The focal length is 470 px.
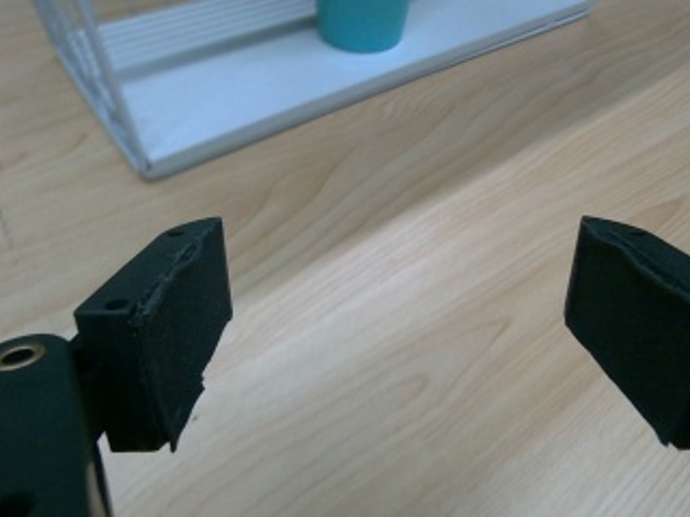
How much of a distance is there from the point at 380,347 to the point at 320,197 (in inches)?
3.67

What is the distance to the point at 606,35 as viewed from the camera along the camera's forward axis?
38.4 centimetres

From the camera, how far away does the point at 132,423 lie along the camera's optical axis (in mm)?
76

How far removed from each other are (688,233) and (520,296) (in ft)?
0.374

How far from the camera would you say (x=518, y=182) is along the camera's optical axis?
0.267 meters

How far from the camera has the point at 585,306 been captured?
0.096 meters

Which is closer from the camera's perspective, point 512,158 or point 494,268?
point 494,268

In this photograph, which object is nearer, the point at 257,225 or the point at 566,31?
the point at 257,225

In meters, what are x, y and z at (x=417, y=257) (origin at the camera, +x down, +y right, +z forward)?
(0.000, 0.036, 0.229)

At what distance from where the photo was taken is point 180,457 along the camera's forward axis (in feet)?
0.558

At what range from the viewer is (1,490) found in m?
0.049

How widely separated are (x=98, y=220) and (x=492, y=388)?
202mm

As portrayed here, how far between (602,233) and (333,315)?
133mm

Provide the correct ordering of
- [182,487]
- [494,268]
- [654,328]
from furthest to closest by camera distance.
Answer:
[494,268], [182,487], [654,328]

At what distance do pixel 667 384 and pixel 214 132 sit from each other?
0.246 meters

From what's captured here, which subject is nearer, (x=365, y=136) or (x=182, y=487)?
(x=182, y=487)

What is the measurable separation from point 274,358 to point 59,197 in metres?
0.148

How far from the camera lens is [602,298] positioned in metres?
0.090

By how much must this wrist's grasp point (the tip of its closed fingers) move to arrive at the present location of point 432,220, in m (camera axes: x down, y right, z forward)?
(-0.015, 0.036, 0.138)

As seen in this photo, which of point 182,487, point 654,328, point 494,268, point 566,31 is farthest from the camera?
point 566,31

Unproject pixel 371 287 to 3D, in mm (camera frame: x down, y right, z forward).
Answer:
(14, 13, 218)

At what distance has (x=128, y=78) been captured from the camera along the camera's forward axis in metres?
0.293

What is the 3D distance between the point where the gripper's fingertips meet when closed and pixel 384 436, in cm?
10.0

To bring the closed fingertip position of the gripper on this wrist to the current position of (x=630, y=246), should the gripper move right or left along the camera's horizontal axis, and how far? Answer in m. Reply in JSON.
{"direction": "right", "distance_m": 0.044}

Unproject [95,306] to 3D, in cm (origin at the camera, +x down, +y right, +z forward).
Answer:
(0.7, -3.7, 7.2)

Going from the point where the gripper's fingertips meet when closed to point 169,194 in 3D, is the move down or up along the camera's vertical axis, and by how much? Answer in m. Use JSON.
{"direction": "up", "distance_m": 0.029}

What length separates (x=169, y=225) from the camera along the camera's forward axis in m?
0.237
